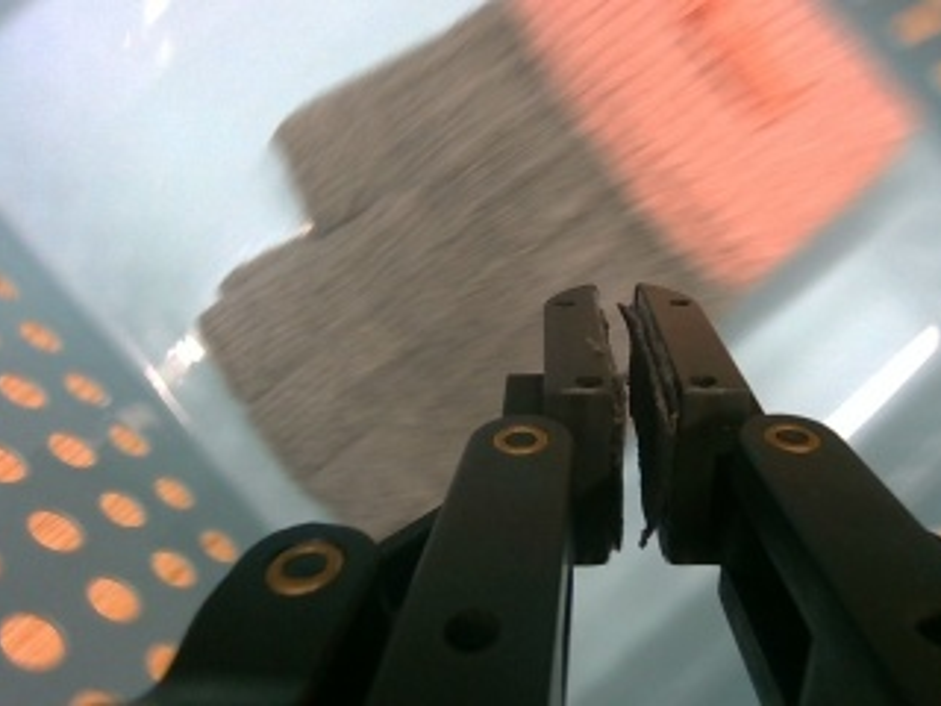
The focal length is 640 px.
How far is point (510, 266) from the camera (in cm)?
16.6
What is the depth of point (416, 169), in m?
0.165
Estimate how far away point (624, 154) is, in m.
0.166
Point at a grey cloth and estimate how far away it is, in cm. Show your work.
Position in the image: (371, 327)
Edge pixels: (239, 397), (593, 149)
Apparent span = √((593 − 239)² + (397 − 149)²) = 432 px
Real span ≈ 11.2 cm
Depth = focal length × real span ÷ apparent span = 640 × 11.2 ÷ 432 = 16.6 cm
